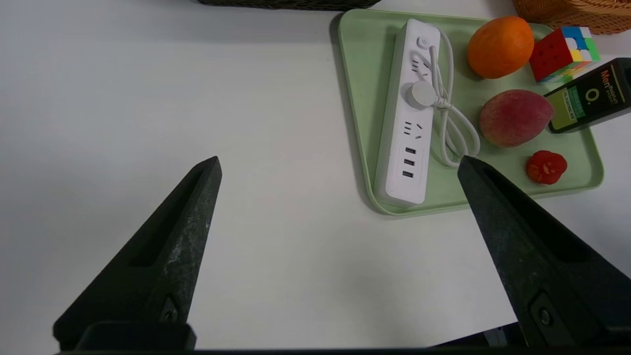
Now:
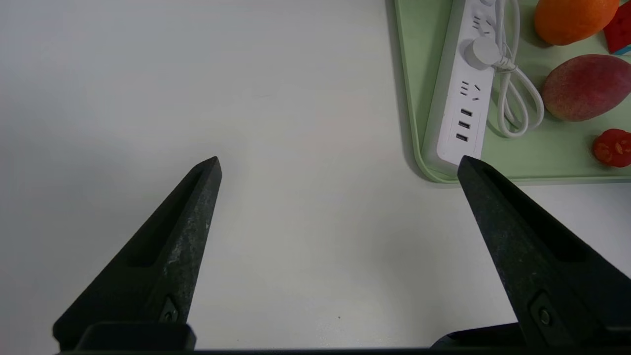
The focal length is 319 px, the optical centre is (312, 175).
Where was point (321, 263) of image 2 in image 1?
[287, 303]
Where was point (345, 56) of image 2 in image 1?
[298, 104]
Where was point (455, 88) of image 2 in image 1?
[399, 129]
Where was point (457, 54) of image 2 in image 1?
[399, 97]
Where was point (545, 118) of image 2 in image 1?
[482, 147]
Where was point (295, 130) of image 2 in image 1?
[254, 179]
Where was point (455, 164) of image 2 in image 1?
[403, 200]
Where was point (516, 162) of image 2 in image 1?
[460, 189]
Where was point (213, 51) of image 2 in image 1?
[172, 111]
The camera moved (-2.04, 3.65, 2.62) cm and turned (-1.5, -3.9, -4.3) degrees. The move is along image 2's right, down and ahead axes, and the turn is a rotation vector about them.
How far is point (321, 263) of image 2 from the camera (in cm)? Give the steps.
In image 1: (287, 303)
Lens distortion: small
Without the rotation = (287, 303) rotated by (1.5, 3.9, 4.3) degrees = (300, 292)
Disparity in y = 292 - 263 = 29 px
Pixels from centre = 292 - 175 = 117 px
Depth = (focal length × move down - pixels from centre × move ahead) / disparity = (319 × 3.65 - 117 × 2.62) / 29 = (1164.35 - 306.54) / 29 = 857.81 / 29 = 29.6 cm
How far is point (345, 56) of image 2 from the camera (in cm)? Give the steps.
In image 1: (298, 104)
Lens distortion: small
Without the rotation = (298, 104) rotated by (1.5, 3.9, 4.3) degrees = (325, 95)
Disparity in y = 95 - 56 = 39 px
Pixels from centre = 95 - 175 = -80 px
Depth = (focal length × move down - pixels from centre × move ahead) / disparity = (319 × 3.65 - (-80) × 2.62) / 39 = (1164.35 - (-209.6)) / 39 = 1373.95 / 39 = 35.2 cm
